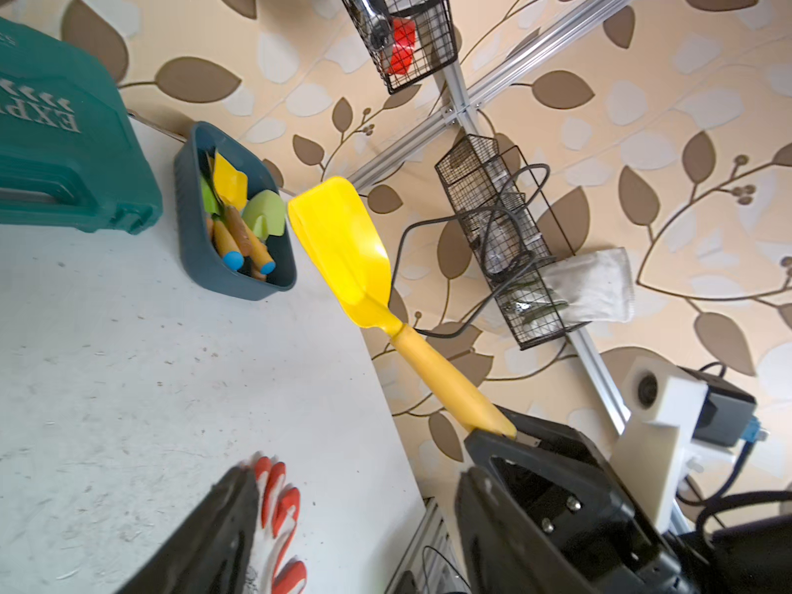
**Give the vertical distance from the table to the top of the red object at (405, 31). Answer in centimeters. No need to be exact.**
Its top is 36 cm up.

